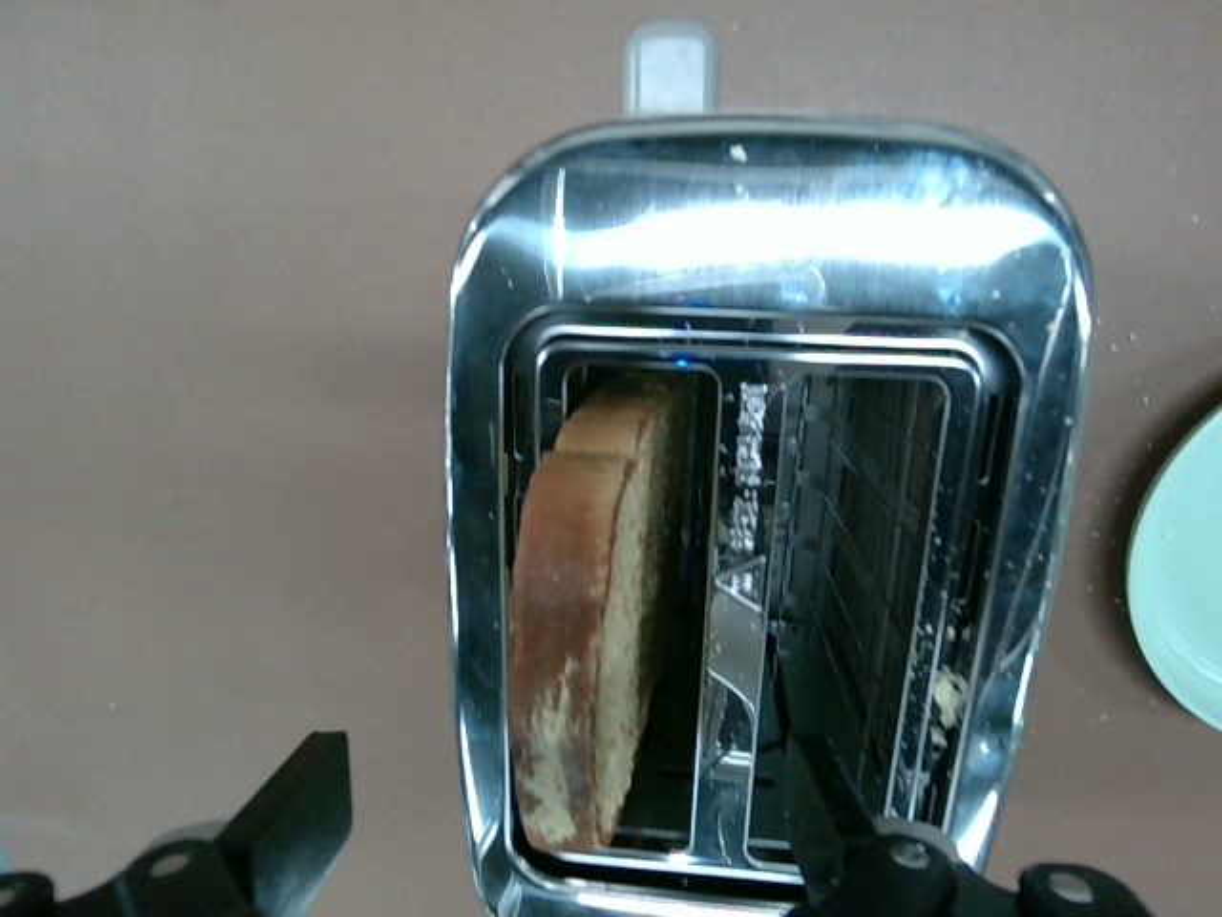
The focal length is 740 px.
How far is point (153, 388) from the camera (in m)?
0.384
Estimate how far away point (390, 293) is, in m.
0.358
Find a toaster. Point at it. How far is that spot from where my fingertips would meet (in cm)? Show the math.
Where the fingertips would meet: pixel (570, 746), depth: about 16.4 cm
Toaster: pixel (863, 291), depth: about 16.1 cm
Ahead = object depth - fingertip depth = 16.1 - 16.4 = -0.3 cm
Right of the fingertips: about 6.4 cm
Down from the fingertips: about -10.1 cm
Total distance = sqrt(ahead^2 + right^2 + down^2) = sqrt((-0.3)^2 + 6.4^2 + (-10.1)^2) = 12.0 cm
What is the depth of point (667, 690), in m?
0.207
